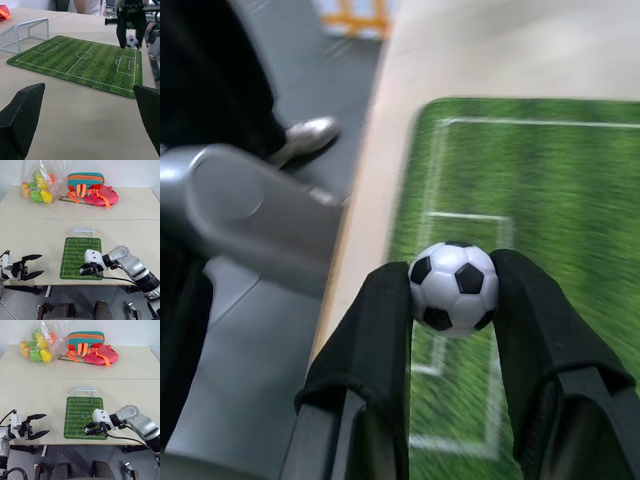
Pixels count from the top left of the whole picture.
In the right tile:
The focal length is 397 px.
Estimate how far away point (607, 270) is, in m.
0.133
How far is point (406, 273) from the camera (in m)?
0.090
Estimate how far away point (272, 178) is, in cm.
34.2
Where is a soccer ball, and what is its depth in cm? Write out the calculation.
Position in the image: (455, 286)
Edge pixels: (453, 244), (453, 336)
Size in pixels = 336 - 244 = 92 px
Actual size: about 2.0 cm
Depth = focal length * actual size / size in pixels = 397 * 2.0 / 92 = 8.6 cm
